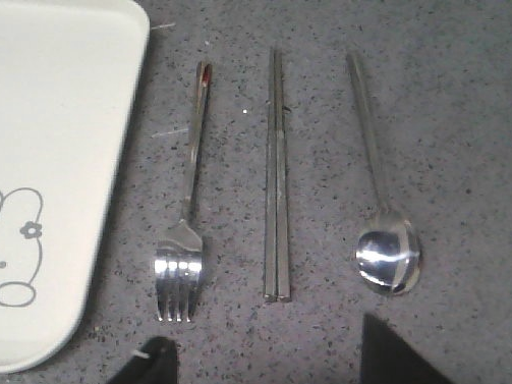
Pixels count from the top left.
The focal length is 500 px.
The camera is 0.251 m above the countertop.
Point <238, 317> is 0.000 m above the countertop.
